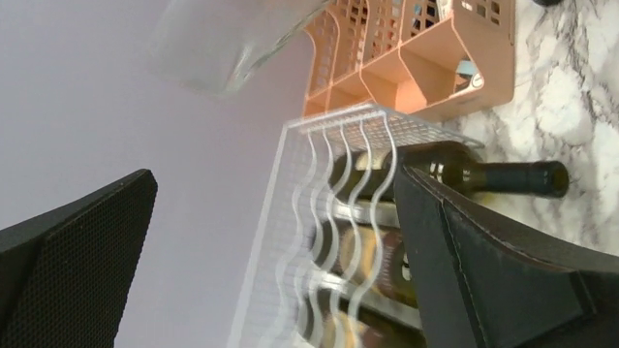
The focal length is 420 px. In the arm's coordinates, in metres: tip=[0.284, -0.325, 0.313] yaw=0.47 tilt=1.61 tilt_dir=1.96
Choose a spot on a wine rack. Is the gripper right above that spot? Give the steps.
Wine rack: pixel (366, 127)
Going straight down, the gripper lands: right of the image
Gap right in the image ~ -0.131 m
Gap up in the image ~ 0.218 m
Image right, in the arm's axes = (cos(yaw), sin(yaw)) = (cos(0.47), sin(0.47)) = (0.892, 0.453)
Image up, in the arm's axes = (-sin(yaw), cos(yaw)) = (-0.453, 0.892)
Move = gap right * image right + gap up * image up = -0.131 * (0.892, 0.453) + 0.218 * (-0.453, 0.892) = (-0.216, 0.135) m
Goal = tip + move = (0.284, -0.325) + (-0.216, 0.135) = (0.068, -0.190) m
Distance to move = sqrt((-0.216)**2 + 0.135**2) = 0.255 m
Lined up (within 0.02 m)? 0.255 >= 0.02, so no
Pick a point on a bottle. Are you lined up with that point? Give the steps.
Bottle: pixel (446, 159)
Going straight down, the gripper lands: right of the image
Gap right in the image ~ -0.094 m
Gap up in the image ~ 0.168 m
Image right, in the arm's axes = (cos(yaw), sin(yaw)) = (cos(0.47), sin(0.47)) = (0.892, 0.453)
Image up, in the arm's axes = (-sin(yaw), cos(yaw)) = (-0.453, 0.892)
Move = gap right * image right + gap up * image up = -0.094 * (0.892, 0.453) + 0.168 * (-0.453, 0.892) = (-0.160, 0.107) m
Goal = tip + move = (0.284, -0.325) + (-0.160, 0.107) = (0.124, -0.218) m
Distance to move = sqrt((-0.160)**2 + 0.107**2) = 0.192 m
Lined up (within 0.02 m)? 0.192 >= 0.02, so no
